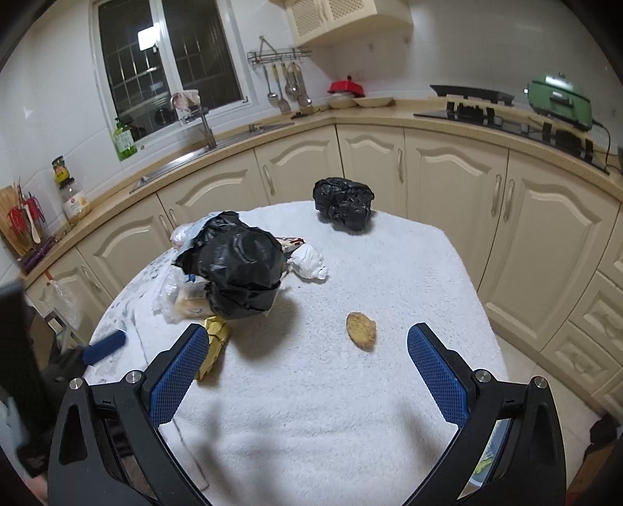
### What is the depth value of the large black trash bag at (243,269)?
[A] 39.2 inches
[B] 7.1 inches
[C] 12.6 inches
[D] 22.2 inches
[B] 7.1 inches

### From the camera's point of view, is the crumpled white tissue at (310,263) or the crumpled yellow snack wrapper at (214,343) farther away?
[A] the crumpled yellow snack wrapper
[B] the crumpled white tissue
[B] the crumpled white tissue

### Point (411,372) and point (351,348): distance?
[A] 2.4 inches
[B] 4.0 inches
[A] 2.4 inches

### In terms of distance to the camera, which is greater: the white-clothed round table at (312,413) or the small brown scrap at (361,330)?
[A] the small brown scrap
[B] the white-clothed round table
[A] the small brown scrap

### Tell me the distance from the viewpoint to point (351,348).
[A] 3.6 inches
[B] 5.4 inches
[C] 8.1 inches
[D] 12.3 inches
[C] 8.1 inches

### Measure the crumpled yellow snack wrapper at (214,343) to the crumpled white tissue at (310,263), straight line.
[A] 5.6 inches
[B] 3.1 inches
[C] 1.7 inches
[A] 5.6 inches

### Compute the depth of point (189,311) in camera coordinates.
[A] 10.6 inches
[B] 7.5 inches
[A] 10.6 inches

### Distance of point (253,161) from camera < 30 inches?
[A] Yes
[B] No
[B] No

